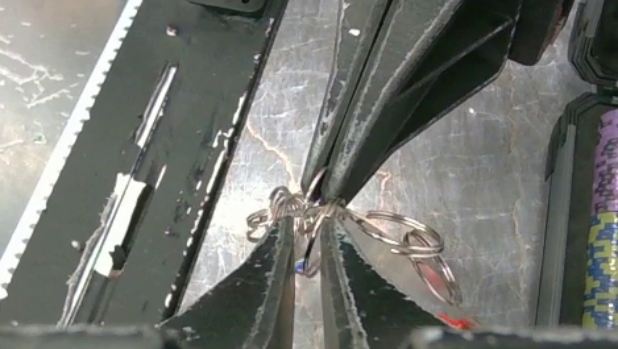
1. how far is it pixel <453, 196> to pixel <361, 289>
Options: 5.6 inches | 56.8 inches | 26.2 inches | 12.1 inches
12.1 inches
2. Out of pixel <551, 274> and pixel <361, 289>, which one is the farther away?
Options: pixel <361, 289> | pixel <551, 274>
pixel <551, 274>
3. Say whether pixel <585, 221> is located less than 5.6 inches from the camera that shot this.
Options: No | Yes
No
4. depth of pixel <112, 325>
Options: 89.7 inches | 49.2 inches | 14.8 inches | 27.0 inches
14.8 inches
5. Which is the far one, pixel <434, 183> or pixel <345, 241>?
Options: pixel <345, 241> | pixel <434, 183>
pixel <434, 183>
